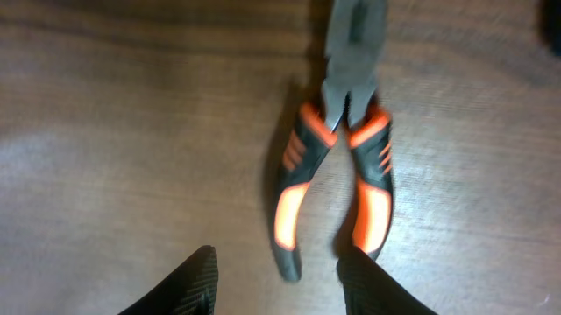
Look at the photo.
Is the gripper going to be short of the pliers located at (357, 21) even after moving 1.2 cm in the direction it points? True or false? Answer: true
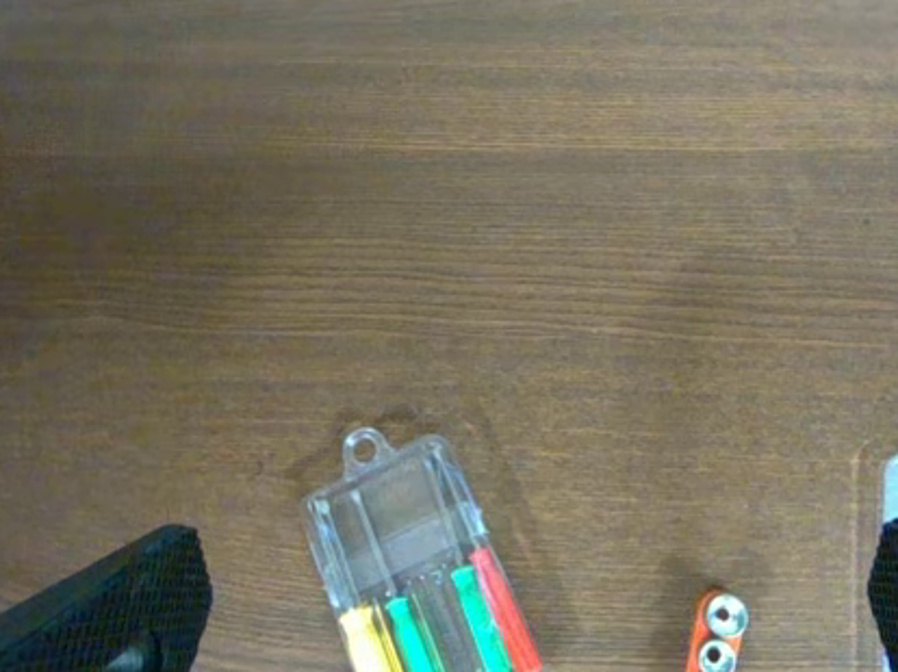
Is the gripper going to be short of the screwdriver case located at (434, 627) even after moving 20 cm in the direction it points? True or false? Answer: false
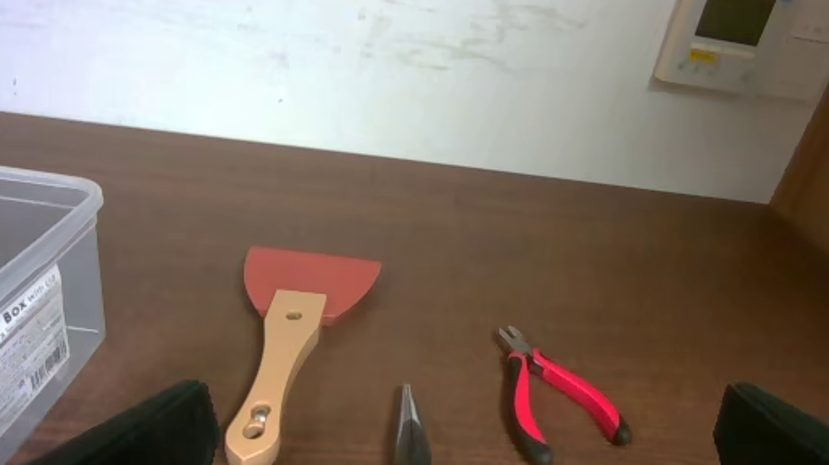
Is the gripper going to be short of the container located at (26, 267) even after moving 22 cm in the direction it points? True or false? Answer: false
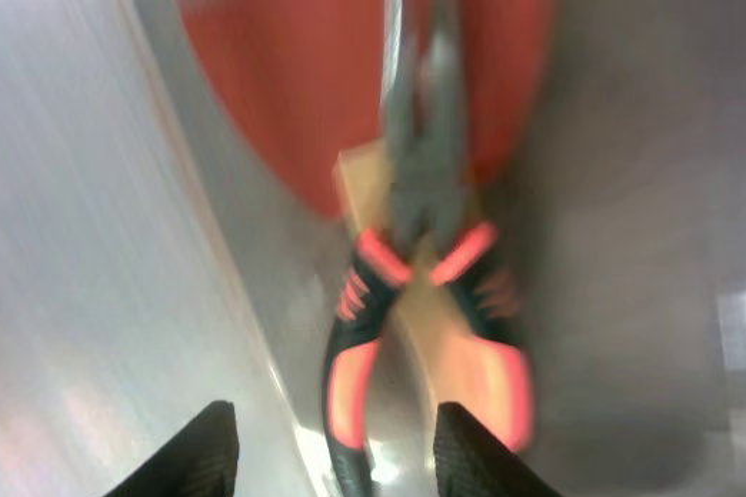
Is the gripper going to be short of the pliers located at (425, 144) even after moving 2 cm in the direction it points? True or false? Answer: true
